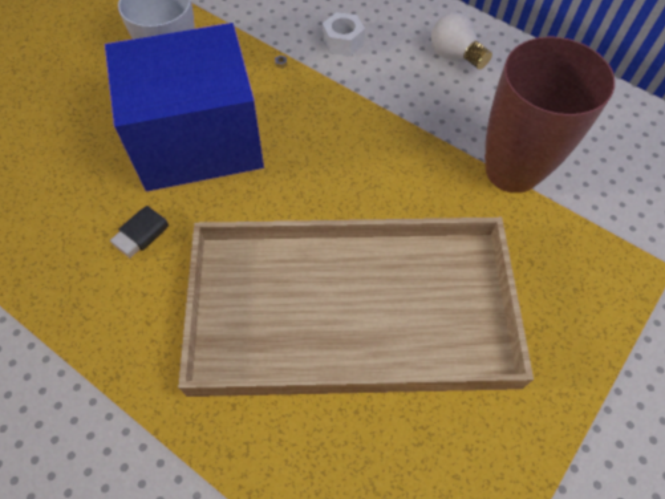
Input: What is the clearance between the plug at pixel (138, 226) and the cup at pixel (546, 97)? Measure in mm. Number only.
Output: 235
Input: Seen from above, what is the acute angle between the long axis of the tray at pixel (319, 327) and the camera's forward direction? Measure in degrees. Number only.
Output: 87
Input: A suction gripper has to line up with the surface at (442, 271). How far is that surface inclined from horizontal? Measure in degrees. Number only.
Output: 0
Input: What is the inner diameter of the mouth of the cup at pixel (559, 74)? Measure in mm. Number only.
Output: 65
